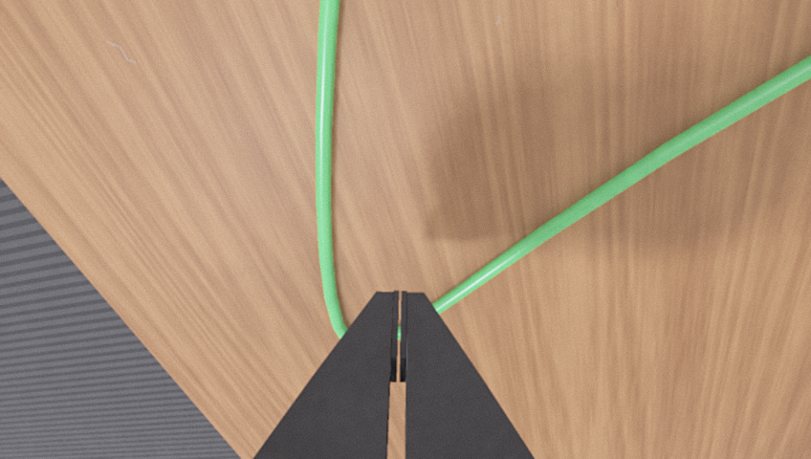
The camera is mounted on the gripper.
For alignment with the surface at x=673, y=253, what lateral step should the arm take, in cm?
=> right by 11
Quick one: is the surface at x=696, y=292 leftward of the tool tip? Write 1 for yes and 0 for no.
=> 0
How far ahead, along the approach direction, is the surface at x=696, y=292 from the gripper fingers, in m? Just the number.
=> 0.02
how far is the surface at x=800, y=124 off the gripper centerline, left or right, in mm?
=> right by 127
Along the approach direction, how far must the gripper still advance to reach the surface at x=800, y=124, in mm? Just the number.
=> 22
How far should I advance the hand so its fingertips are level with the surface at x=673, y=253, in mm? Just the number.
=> 25
